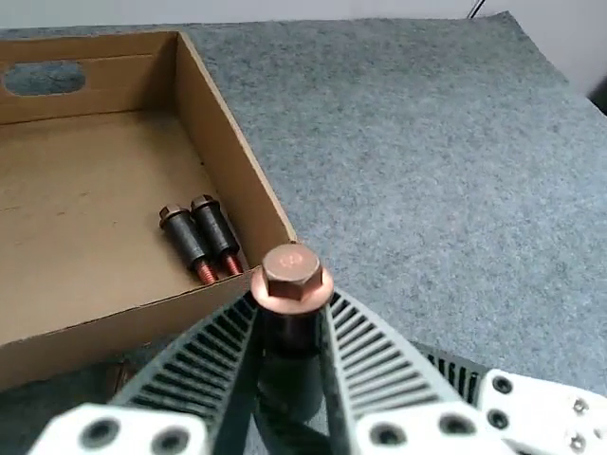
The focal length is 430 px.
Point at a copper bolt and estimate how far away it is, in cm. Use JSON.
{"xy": [291, 283], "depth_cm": 10.7}
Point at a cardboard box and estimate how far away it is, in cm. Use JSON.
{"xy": [98, 155], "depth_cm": 31.1}
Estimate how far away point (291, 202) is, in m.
0.334
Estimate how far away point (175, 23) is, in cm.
42.9
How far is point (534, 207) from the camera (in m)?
0.403
